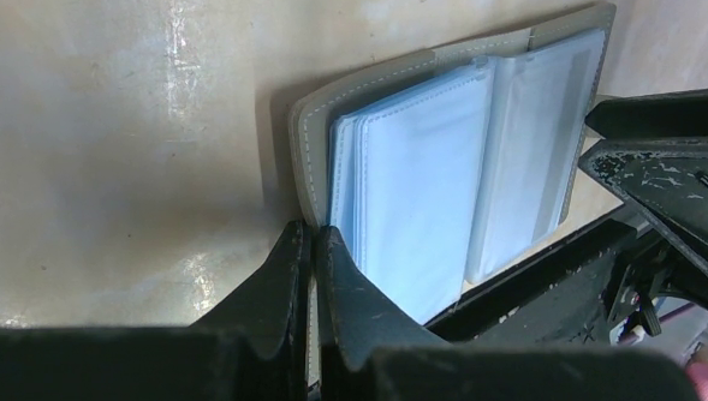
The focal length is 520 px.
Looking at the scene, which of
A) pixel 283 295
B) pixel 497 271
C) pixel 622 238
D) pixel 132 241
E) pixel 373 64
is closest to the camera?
pixel 283 295

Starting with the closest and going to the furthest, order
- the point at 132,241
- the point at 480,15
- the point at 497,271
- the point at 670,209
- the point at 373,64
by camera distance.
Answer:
the point at 132,241 → the point at 373,64 → the point at 480,15 → the point at 670,209 → the point at 497,271

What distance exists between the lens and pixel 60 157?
0.100 meters

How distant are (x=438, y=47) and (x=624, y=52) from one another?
0.425ft

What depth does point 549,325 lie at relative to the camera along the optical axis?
0.339 metres

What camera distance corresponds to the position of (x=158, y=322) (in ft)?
0.446

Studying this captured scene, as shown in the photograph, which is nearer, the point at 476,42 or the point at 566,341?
the point at 476,42

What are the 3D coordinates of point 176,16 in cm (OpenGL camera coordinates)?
(-3.7, 3.8, -10.3)

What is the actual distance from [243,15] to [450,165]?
8.4cm

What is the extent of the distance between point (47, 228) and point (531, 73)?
0.504 feet

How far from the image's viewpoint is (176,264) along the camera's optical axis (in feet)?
0.431

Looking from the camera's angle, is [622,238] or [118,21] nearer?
[118,21]

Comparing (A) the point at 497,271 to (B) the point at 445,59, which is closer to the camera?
(B) the point at 445,59

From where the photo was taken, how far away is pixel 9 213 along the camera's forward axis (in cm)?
9.9

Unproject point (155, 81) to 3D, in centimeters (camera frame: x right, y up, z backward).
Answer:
(-4.2, 2.5, -10.6)

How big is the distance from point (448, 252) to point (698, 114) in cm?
10.9

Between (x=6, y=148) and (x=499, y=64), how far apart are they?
0.139 m

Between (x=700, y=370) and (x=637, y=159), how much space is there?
0.716m

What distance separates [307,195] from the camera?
5.48 inches

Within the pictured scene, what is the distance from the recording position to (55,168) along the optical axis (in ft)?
0.330

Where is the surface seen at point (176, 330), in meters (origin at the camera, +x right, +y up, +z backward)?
(-0.012, -0.008, -0.033)

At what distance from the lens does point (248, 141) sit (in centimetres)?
12.9

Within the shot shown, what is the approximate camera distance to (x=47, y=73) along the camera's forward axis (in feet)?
0.301
